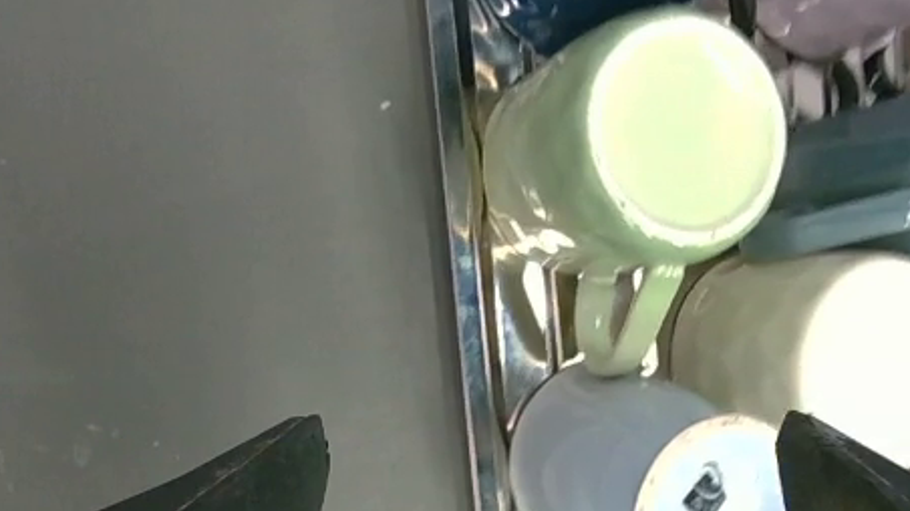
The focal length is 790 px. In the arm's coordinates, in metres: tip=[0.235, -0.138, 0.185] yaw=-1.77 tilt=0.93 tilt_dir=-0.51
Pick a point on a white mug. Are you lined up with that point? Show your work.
White mug: at (655, 505)
Going straight down, the gripper lands at: (391, 383)
Offset right in the picture ≈ 0.065 m
Offset up in the picture ≈ -0.034 m
Picture right, in the arm's axes = (cos(yaw), sin(yaw)) = (cos(-1.77), sin(-1.77)) = (-0.198, -0.980)
Picture up, in the arm's axes = (-sin(yaw), cos(yaw)) = (0.980, -0.198)
Move = offset right * picture right + offset up * picture up = 0.065 * (-0.198, -0.980) + (-0.034) * (0.980, -0.198) = (-0.046, -0.057) m
New position = tip + move = (0.235, -0.138) + (-0.046, -0.057) = (0.189, -0.195) m
Distance to move = sqrt((-0.046)^2 + (-0.057)^2) = 0.073 m
Lined up (within 0.02 m)? 0.073 >= 0.02, so no
